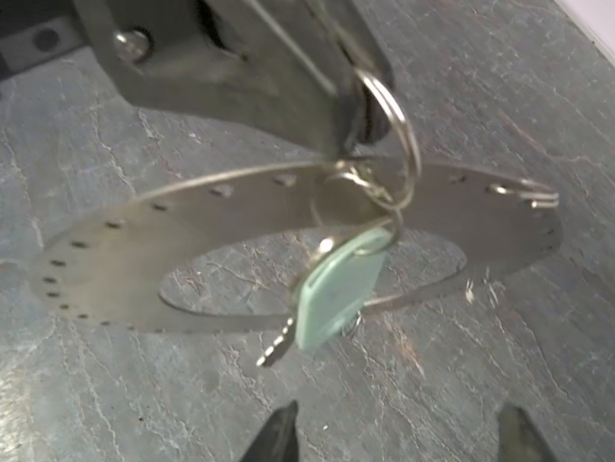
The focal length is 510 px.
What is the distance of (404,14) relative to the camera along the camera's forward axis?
1.976 feet

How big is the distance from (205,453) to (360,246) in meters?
0.329

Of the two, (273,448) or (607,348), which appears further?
(607,348)

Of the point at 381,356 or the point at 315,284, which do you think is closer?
the point at 315,284

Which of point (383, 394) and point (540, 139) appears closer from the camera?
point (383, 394)

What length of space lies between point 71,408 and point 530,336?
0.345m

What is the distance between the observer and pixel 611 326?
1.403 ft

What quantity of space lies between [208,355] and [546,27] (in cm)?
54.3

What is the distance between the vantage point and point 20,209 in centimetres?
46.9

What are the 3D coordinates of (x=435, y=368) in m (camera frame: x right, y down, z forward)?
(0.104, 0.099, 0.412)

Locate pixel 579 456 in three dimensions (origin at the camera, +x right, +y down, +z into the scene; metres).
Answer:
(0.206, 0.157, 0.384)

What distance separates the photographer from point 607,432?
15.43 inches

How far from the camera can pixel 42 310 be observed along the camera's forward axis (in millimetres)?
433

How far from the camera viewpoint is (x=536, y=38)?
595 millimetres

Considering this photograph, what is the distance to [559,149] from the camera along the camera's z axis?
514 mm

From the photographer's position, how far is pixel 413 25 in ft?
1.946

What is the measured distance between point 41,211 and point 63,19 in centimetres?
37.0

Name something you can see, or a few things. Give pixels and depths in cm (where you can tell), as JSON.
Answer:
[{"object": "split ring", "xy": [413, 157]}, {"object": "mint key", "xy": [340, 286], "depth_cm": 10.3}]
